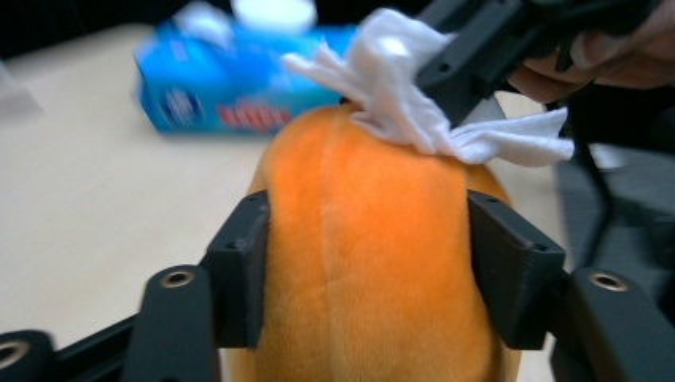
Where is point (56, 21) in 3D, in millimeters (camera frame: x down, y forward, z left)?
(-852, 1721, 1409)

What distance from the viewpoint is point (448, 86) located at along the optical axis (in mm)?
91

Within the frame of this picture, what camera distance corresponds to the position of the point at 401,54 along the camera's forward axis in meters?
0.085

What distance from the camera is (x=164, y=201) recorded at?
249 millimetres

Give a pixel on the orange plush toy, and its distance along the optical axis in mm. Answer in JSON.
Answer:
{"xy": [366, 255], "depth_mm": 74}

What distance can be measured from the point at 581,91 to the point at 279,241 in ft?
0.604

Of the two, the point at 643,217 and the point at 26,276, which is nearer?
the point at 26,276

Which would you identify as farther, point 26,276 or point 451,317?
point 26,276

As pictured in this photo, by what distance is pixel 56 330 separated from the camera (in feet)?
0.573

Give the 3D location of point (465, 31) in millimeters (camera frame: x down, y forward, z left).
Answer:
(-44, 94, -35)

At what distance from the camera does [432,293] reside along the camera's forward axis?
0.074m

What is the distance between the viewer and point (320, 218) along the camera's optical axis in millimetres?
78

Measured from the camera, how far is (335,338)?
7.0 cm

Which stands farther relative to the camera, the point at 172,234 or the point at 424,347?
the point at 172,234

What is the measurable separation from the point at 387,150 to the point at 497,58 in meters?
0.039

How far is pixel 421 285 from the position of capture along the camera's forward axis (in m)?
0.074

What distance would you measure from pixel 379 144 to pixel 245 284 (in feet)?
0.179

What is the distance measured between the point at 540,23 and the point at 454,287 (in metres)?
0.079
